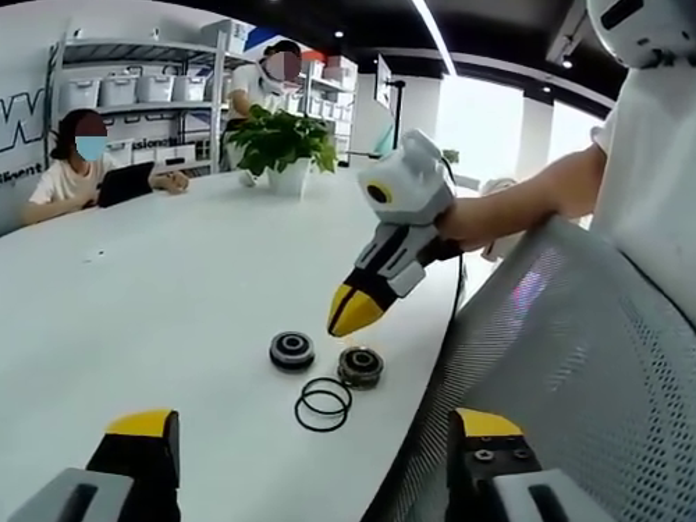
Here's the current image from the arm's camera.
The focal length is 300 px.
the potted plant at (280, 144) camera range	85.6 cm.
deeper of the surface at (302, 35) and the metal wheel at (359, 366)	The surface at (302, 35).
the white table at (95, 319) depth estimate	26.5 cm.
distance from camera to the surface at (512, 131)	449.4 cm.
sensor-to-surface at (216, 414) distance	20.0 cm.
Euclidean the white table at (95, 319)–the potted plant at (280, 144)	74.5 cm.
